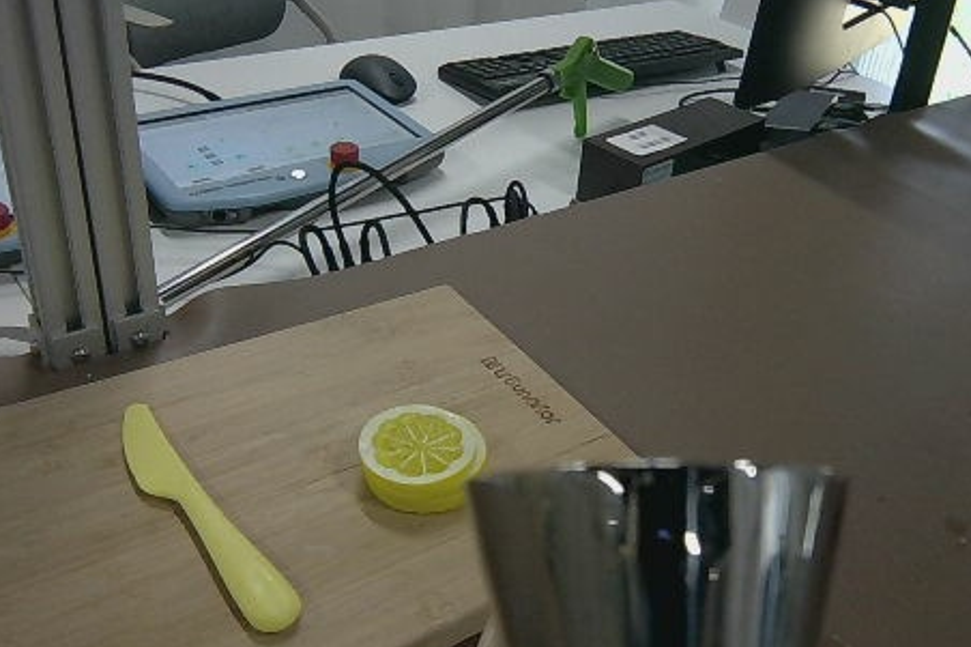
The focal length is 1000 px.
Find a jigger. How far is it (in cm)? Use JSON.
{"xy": [660, 583], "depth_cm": 13.2}
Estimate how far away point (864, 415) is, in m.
0.62
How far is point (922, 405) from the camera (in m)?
0.63
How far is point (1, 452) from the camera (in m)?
0.49
